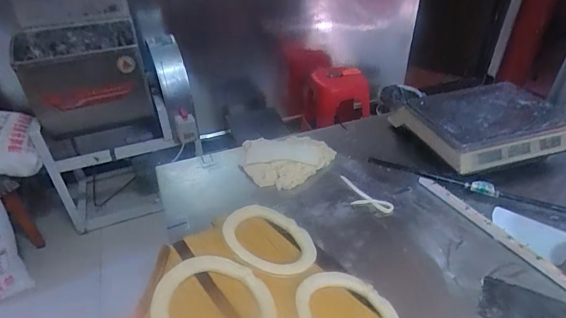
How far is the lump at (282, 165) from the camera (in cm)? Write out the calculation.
Opposite edges: (240, 158), (334, 158)
True size ≈ 23.3 cm
Size in pixels = 334 - 240 = 94 px
Focal length ≈ 370 px
Depth = focal length × true size / size in pixels = 370 × 23.3 / 94 = 91.7 cm
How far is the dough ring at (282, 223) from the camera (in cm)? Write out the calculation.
Opposite edges: (225, 218), (313, 264)
True size ≈ 17.2 cm
Size in pixels = √((313 - 225)² + (264 - 218)²) = 99 px
Depth = focal length × true size / size in pixels = 370 × 17.2 / 99 = 64.3 cm
